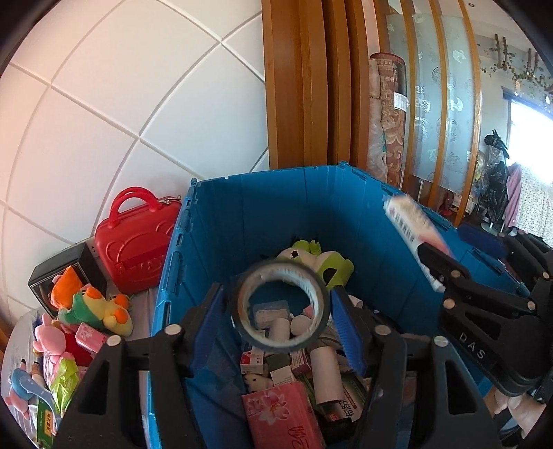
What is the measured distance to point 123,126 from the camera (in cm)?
44.7

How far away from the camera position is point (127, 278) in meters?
0.48

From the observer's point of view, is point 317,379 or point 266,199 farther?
point 266,199

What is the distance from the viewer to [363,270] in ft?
1.50

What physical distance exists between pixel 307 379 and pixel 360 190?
395mm

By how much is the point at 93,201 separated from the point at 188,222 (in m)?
0.48

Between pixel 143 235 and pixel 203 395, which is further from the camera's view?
pixel 143 235

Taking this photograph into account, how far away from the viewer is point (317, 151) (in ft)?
2.30

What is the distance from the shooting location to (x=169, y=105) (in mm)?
498

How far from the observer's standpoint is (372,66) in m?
0.69

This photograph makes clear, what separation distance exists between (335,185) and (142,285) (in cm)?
61.2

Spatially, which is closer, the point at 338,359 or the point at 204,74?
the point at 338,359

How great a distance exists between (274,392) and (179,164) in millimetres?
649

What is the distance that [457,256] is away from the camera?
21.9cm

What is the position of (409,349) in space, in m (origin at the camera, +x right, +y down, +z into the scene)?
(0.052, 0.044, 0.061)

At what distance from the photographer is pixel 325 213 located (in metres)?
0.58

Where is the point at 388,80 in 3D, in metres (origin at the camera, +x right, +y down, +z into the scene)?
(0.542, -0.733, 0.718)

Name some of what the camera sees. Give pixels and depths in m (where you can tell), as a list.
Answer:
- red toy suitcase [135, 242]: 0.466 m
- black box [63, 259]
- green frog plush [318, 263]: 0.479 m
- pink tissue pack [280, 414]: 0.195 m
- black tape roll [279, 307]: 0.475 m
- blue crate [263, 207]: 0.540 m
